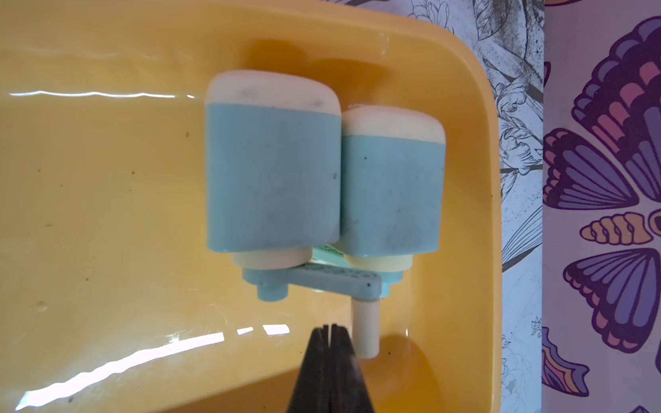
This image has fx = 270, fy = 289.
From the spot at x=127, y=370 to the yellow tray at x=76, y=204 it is 94 millimeters.
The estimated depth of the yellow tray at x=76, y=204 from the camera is 145 millimeters.
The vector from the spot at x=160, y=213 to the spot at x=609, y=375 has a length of 450 millimeters.
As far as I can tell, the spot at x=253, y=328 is 185 millimeters from the camera.
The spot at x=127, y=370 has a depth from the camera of 162 millimeters.
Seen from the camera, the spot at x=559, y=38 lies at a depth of 297 millimeters.
